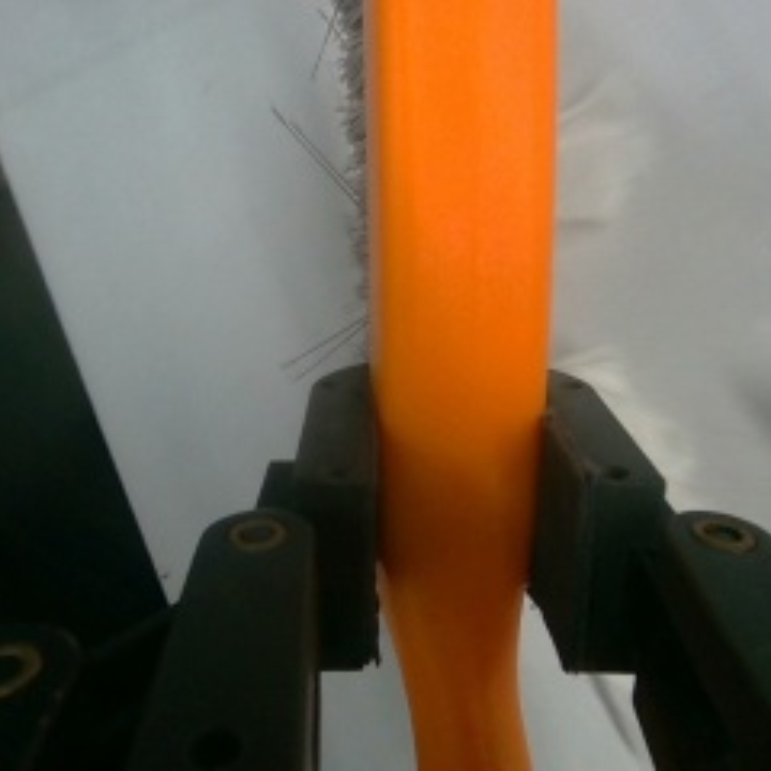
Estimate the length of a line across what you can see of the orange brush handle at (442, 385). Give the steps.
Real size ≈ 2.2 cm
Edges: (374, 385), (544, 385)
Size in the image = 544 - 374 = 170 px
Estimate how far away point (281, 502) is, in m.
0.083
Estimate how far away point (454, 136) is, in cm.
8.2
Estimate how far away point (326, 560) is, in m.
0.077
